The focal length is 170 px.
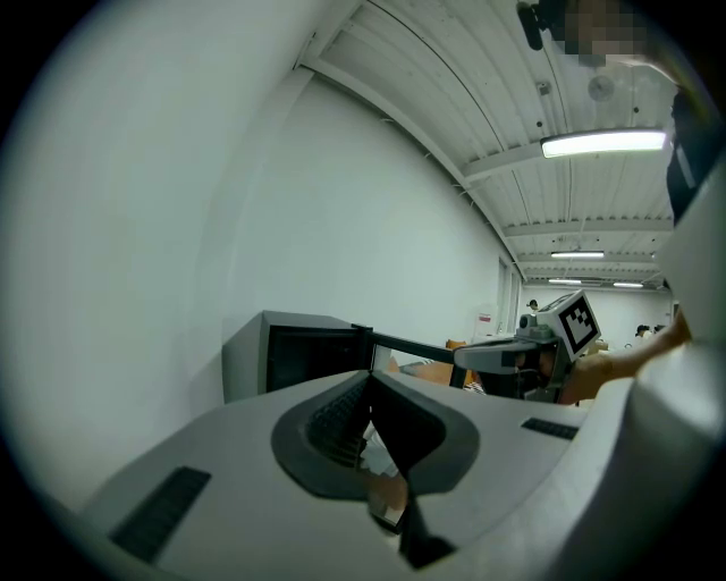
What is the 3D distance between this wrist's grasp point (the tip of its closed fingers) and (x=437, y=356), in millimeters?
472

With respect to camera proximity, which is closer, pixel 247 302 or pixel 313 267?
pixel 247 302

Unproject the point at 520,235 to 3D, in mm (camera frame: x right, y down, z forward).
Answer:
(2967, -1041, 2616)

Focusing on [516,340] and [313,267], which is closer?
[516,340]

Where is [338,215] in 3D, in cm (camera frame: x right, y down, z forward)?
(-18.1, -45.3, 99.6)

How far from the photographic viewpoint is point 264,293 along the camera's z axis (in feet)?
2.538

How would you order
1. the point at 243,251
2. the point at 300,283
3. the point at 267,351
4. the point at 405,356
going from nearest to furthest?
1. the point at 267,351
2. the point at 405,356
3. the point at 243,251
4. the point at 300,283

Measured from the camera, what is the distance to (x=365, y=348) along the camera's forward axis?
667 mm

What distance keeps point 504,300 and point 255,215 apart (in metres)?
5.300

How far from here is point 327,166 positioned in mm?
928

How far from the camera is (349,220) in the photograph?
104.6 cm

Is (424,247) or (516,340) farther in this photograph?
(424,247)

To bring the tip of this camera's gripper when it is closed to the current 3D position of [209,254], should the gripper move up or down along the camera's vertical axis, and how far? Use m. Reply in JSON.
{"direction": "up", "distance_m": 0.198}

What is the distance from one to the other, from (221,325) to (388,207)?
1281 millimetres

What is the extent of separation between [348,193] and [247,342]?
3.437 ft

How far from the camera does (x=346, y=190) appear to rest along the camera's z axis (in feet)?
3.337

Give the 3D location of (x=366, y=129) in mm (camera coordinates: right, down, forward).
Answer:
(-9, -1279, 1085)

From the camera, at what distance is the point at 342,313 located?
1.036 m

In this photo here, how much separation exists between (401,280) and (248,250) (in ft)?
3.419

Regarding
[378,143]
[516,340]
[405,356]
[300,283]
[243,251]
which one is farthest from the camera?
[378,143]

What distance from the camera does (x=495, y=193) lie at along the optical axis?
200.8cm

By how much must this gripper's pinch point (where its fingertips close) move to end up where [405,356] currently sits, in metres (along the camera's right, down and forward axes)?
(0.131, 0.200, 0.493)

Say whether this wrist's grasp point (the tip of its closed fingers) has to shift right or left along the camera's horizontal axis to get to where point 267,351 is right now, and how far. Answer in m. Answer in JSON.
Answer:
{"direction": "left", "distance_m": 0.331}

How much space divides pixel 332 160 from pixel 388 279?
35.71 inches

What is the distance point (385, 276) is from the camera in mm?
1233

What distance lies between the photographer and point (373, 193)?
1.148m

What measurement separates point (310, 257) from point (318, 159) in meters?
0.624
